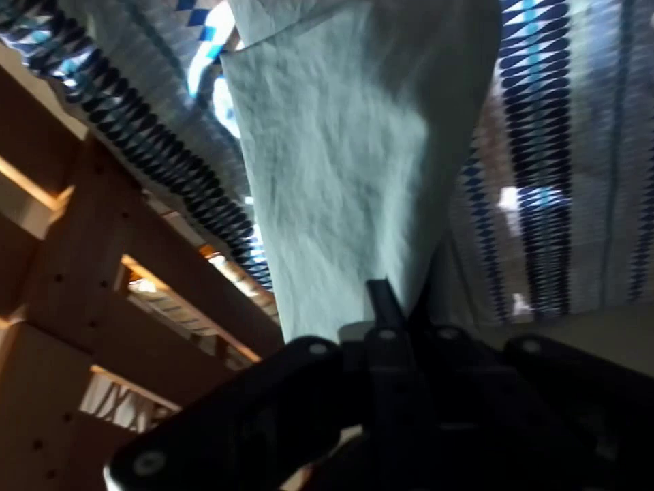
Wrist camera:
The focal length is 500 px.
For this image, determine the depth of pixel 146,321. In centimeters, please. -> 90.1
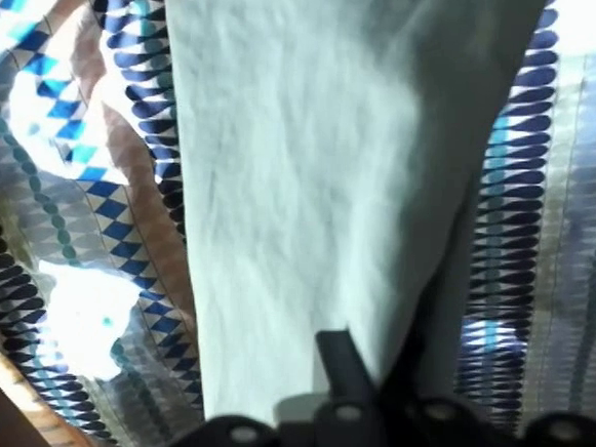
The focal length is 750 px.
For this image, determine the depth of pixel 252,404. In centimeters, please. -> 19.9
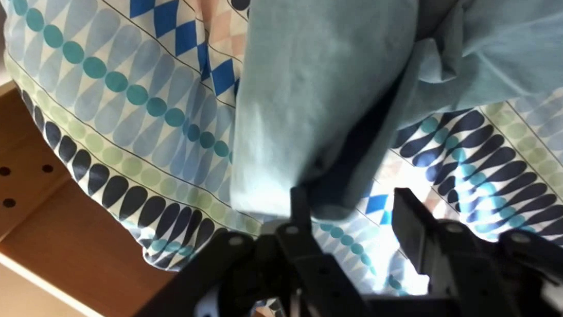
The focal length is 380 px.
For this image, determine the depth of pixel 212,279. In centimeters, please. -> 10.0
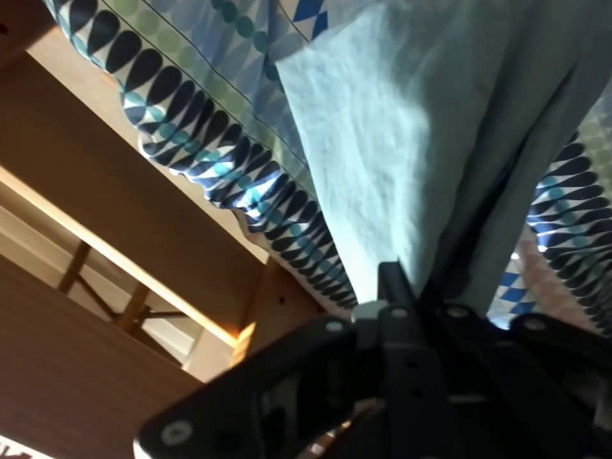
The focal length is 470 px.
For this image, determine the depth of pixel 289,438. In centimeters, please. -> 10.4
